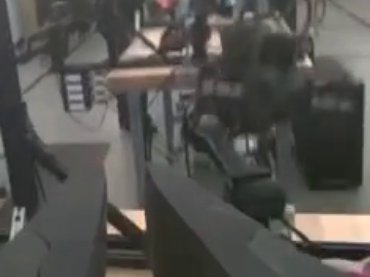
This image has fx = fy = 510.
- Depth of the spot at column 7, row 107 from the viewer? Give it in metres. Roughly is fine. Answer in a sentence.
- Measured from the camera, the spot at column 7, row 107 is 0.78 metres away.
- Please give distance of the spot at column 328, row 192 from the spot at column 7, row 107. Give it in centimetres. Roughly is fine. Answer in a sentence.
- The distance of the spot at column 328, row 192 from the spot at column 7, row 107 is about 231 centimetres.
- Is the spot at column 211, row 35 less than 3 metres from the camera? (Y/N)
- Y
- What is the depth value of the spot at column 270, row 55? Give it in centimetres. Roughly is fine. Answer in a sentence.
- The spot at column 270, row 55 lies at roughly 69 centimetres from the camera.
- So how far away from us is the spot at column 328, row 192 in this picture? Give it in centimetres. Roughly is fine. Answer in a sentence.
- The spot at column 328, row 192 is at a depth of 285 centimetres.
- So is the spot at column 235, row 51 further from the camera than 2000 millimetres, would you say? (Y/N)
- N
